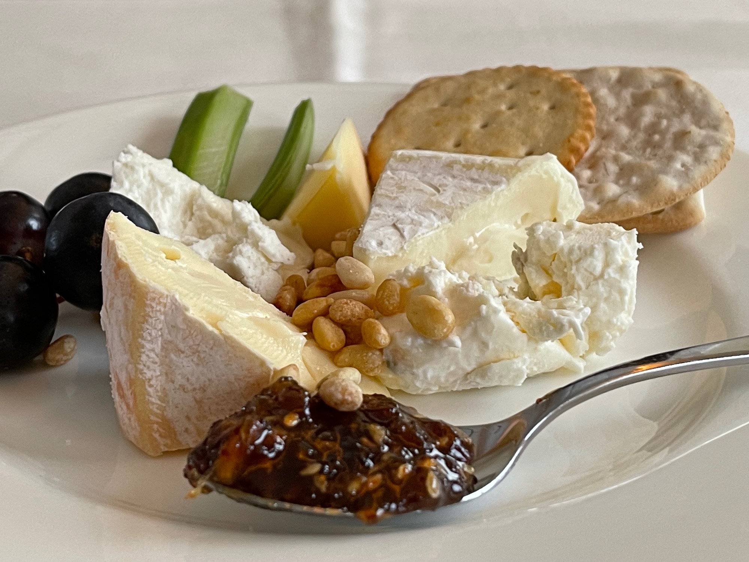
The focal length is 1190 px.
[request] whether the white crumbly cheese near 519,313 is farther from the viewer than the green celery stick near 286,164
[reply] No
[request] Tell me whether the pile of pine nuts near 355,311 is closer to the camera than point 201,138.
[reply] Yes
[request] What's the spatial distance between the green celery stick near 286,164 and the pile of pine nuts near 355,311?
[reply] 79 millimeters
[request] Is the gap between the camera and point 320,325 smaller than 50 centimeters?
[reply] Yes
